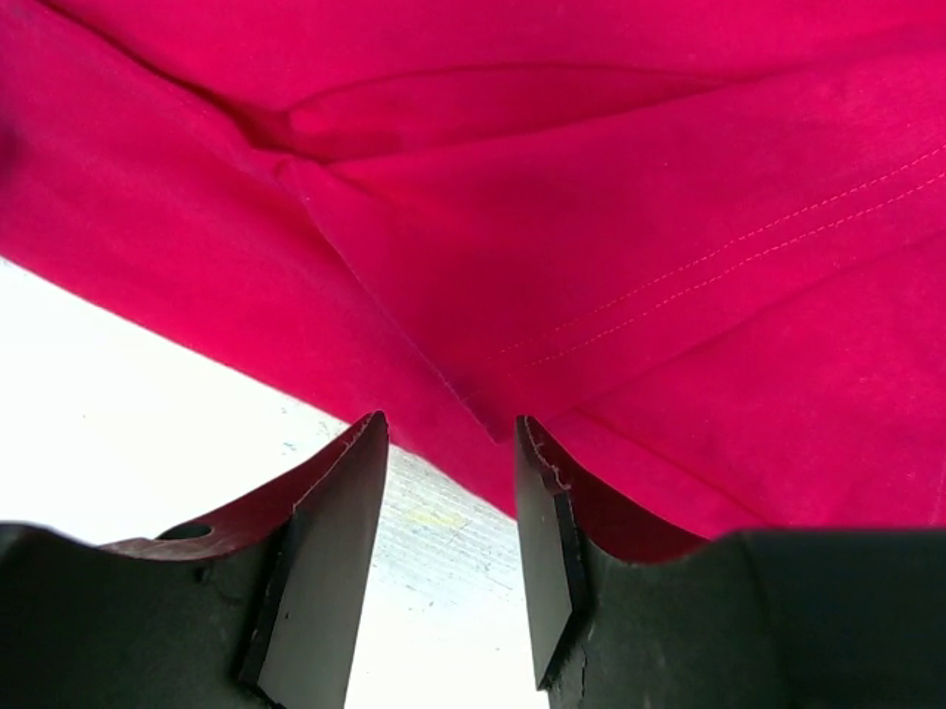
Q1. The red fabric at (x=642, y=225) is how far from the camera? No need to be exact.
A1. 16 cm.

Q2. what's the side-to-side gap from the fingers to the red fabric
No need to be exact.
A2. 5 cm right.

